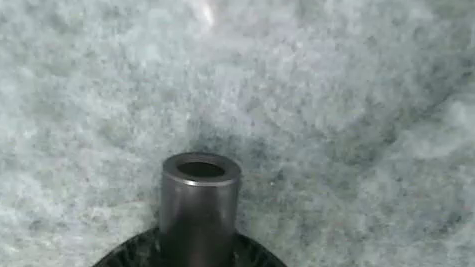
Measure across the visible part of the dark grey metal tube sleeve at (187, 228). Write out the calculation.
Actual size ~ 1.8 cm
Edge pixels: (160, 226), (235, 233)
Size in pixels = sqrt((235 - 160)**2 + (233 - 226)**2) = 75 px
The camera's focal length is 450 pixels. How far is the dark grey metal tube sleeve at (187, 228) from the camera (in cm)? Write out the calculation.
Distance from the camera = focal length * actual size / size in pixels = 450 * 1.8 / 75 = 10.8 cm
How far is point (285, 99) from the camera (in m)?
0.12
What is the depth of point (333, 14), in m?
0.11
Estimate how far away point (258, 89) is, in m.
0.11
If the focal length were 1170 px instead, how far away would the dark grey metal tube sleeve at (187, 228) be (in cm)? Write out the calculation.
Distance from the camera = focal length * actual size / size in pixels = 1170 * 1.8 / 75 = 28.1 cm
